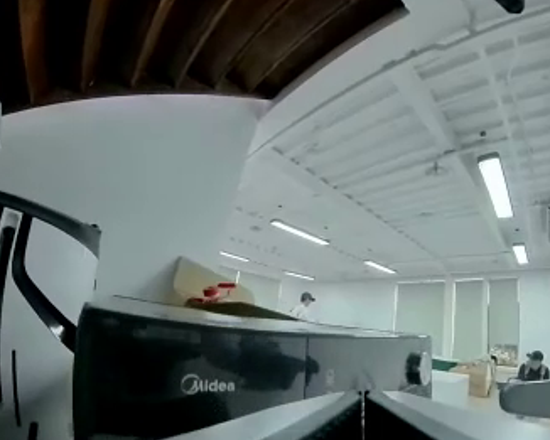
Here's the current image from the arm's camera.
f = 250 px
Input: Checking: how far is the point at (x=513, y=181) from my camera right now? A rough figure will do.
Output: 197 centimeters
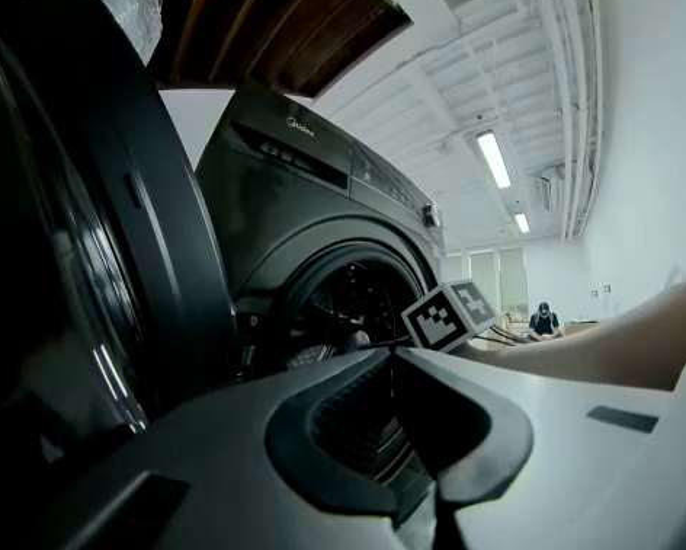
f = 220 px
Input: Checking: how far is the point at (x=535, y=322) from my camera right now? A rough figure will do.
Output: 277 centimeters
